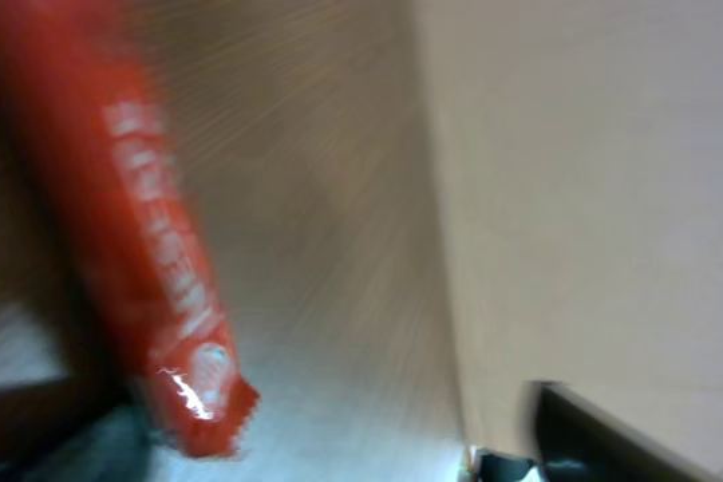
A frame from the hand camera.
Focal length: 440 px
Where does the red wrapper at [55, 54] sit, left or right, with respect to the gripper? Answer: left
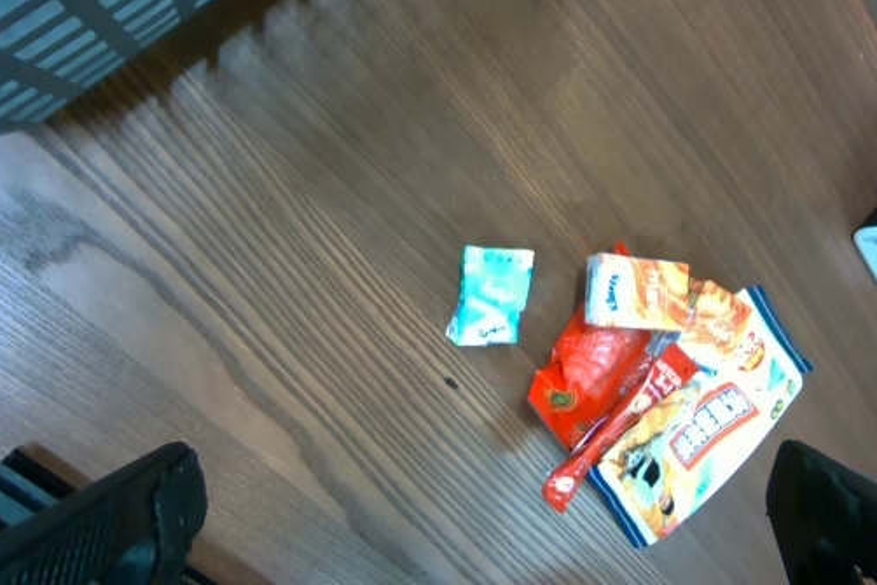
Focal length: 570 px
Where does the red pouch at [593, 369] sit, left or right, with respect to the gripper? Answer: right
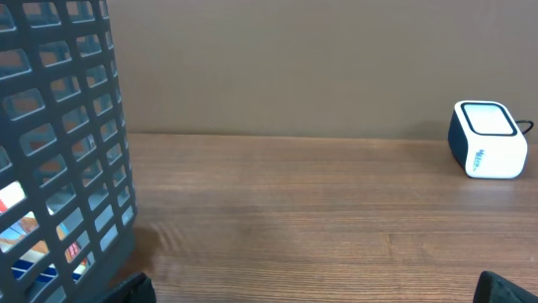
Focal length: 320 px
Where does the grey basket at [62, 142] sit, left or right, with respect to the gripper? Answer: left
